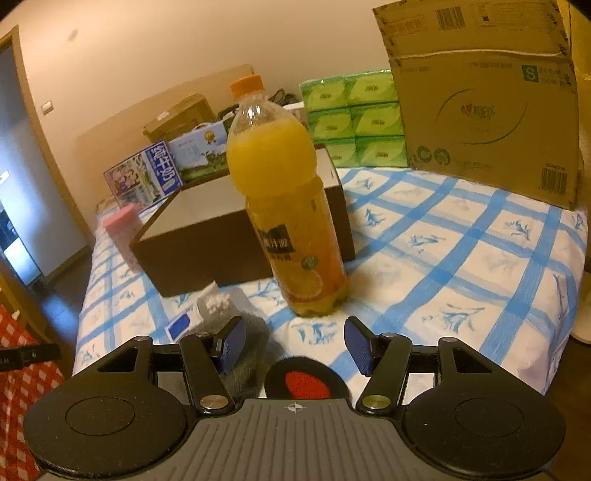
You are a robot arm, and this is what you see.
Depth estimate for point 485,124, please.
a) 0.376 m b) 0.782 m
a)
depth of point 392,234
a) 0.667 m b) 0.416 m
b)
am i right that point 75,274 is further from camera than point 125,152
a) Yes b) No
a)
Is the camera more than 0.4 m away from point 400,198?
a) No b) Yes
b)
